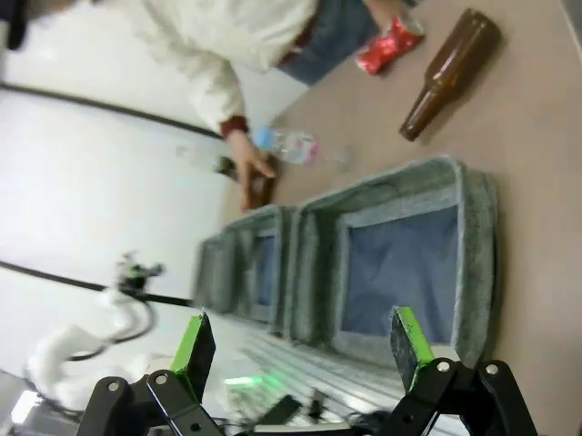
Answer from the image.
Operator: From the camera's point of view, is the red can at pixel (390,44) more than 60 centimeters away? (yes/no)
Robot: No
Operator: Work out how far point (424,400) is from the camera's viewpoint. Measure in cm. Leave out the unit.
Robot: 7.8
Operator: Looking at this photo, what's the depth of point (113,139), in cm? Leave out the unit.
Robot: 147.2
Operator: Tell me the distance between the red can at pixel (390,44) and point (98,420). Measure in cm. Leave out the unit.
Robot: 55.9
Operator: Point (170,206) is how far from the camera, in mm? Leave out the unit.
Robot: 1565
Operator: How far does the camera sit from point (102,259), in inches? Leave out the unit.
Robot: 56.5
